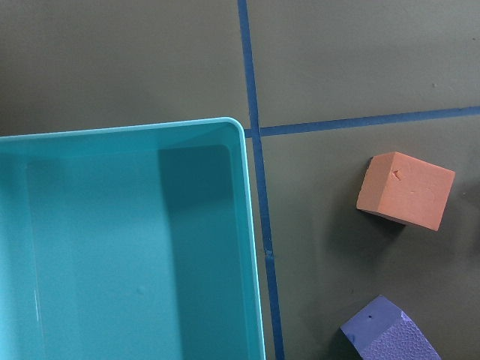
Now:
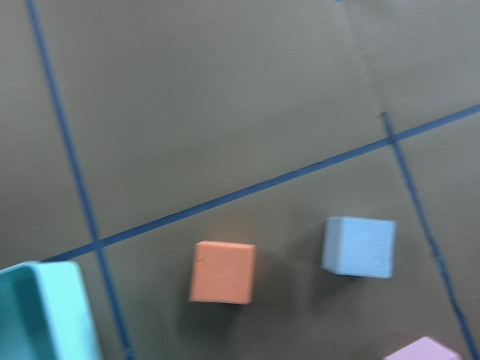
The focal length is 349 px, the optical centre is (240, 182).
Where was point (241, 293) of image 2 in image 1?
[434, 218]
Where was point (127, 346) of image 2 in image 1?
[267, 249]
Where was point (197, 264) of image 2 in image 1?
[390, 174]
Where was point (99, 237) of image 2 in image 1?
[259, 124]
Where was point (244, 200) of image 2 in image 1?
[427, 124]
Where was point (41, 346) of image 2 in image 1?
[176, 227]
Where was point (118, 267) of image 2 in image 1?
[275, 162]
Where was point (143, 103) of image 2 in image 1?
out of view
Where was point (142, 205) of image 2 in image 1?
[315, 102]
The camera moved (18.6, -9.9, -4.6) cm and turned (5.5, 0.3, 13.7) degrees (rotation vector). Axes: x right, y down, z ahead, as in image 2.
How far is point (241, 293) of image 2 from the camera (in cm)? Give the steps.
Match in image 1: (434, 218)
Lens distortion: small
With the camera's turn undone = (434, 218) rotated by (-5.5, -0.3, -13.7) degrees = (440, 204)
Parallax in x = 440 − 241 = 199 px
Pixels from centre = 440 − 240 = 200 px
Depth = (focal length × move right − pixels from centre × move ahead) / parallax = (349 × 18.6 − 200 × (-4.6)) / 199 = (6491.4 − (-920)) / 199 = 7411.4 / 199 = 37.2 cm
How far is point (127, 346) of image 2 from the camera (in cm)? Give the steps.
Match in image 1: (267, 249)
Lens distortion: small
With the camera's turn undone = (267, 249) rotated by (-5.5, -0.3, -13.7) degrees = (285, 276)
Parallax in x = 285 − 127 = 158 px
Pixels from centre = 285 − 240 = 45 px
Depth = (focal length × move right − pixels from centre × move ahead) / parallax = (349 × 18.6 − 45 × (-4.6)) / 158 = (6491.4 − (-207)) / 158 = 6698.4 / 158 = 42.4 cm
